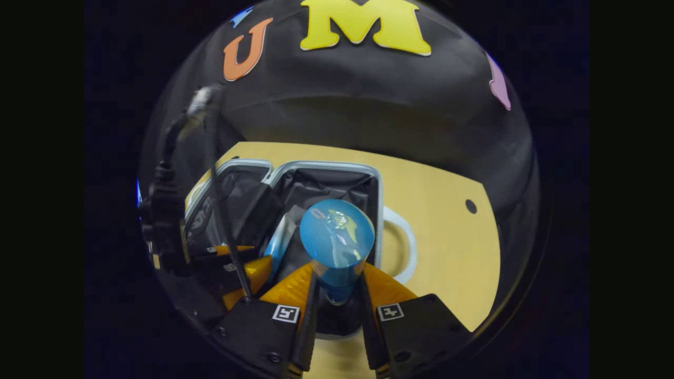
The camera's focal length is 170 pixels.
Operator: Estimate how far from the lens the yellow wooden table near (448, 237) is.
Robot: About 30 cm.
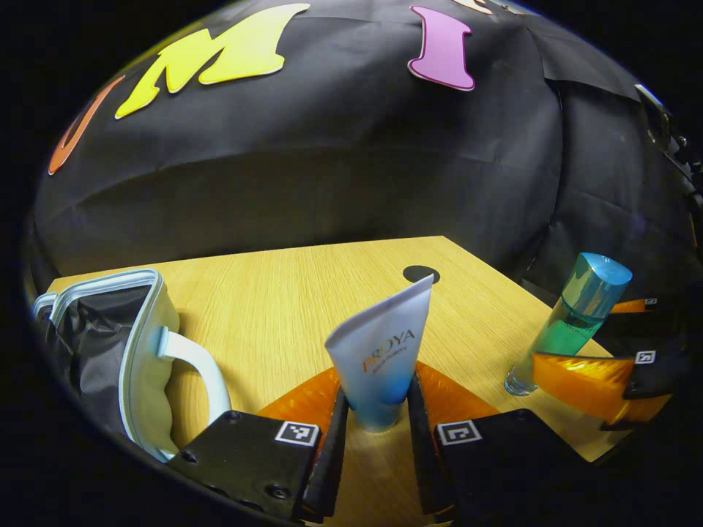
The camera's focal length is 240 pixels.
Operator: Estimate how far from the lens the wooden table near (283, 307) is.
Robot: About 24 cm.
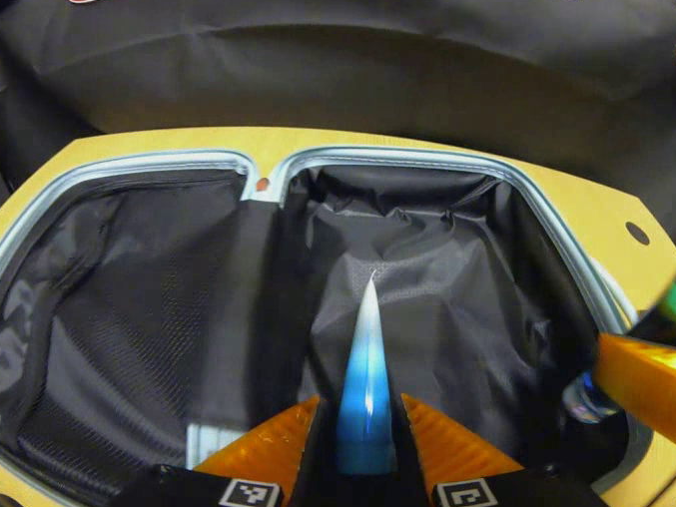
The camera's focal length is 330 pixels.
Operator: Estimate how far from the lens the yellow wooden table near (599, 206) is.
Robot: About 35 cm.
